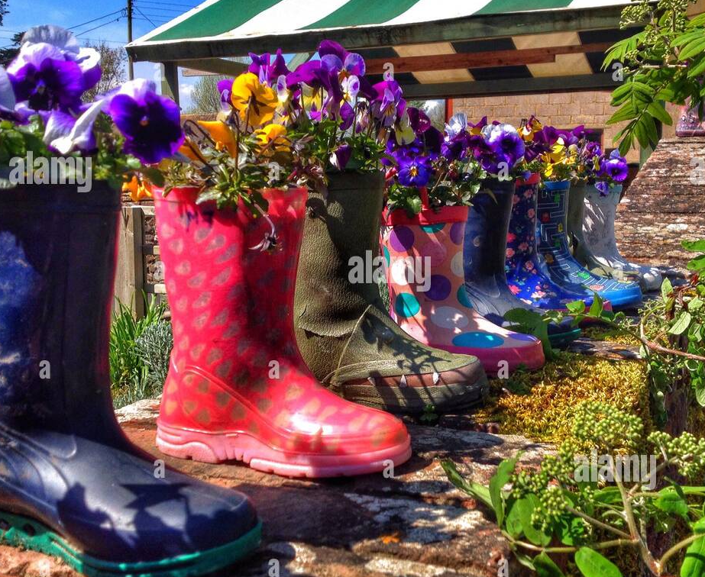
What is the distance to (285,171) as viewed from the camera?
159 cm

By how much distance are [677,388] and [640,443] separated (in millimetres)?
937

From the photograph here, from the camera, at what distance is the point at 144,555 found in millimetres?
1014

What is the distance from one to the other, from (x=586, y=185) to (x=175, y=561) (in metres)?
3.15

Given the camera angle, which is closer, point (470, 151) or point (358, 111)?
point (358, 111)

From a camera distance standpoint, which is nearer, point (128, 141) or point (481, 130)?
point (128, 141)

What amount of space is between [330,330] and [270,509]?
63 centimetres

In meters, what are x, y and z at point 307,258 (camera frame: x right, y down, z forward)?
(-0.11, -0.07, 1.86)

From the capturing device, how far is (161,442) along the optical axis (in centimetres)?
159

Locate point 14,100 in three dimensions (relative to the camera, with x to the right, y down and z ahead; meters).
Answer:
(-0.44, -0.24, 1.05)

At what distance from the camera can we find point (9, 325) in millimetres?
1103

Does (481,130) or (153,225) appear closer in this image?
(481,130)

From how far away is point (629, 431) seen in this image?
4.36 ft

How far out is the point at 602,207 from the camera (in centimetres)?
389

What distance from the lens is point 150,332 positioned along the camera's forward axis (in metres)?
4.20

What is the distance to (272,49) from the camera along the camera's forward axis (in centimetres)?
687

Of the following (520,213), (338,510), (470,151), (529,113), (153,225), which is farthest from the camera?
(529,113)

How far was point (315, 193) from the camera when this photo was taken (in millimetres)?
1809

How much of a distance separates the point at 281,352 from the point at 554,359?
1172 millimetres

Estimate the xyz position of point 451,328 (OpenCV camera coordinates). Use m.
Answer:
(0.28, 0.11, 2.20)

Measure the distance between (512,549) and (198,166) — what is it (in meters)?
0.86

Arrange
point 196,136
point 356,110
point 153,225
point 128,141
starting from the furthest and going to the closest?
point 153,225
point 356,110
point 196,136
point 128,141

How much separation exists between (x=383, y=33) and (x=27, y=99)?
538 cm
